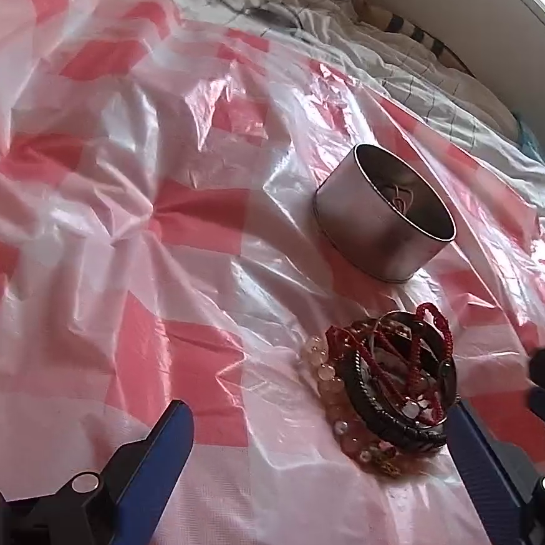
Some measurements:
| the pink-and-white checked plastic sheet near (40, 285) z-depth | 122 millimeters |
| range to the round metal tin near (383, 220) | 236 millimeters |
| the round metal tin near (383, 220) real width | 92 millimeters |
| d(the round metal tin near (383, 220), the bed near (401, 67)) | 701 millimeters |
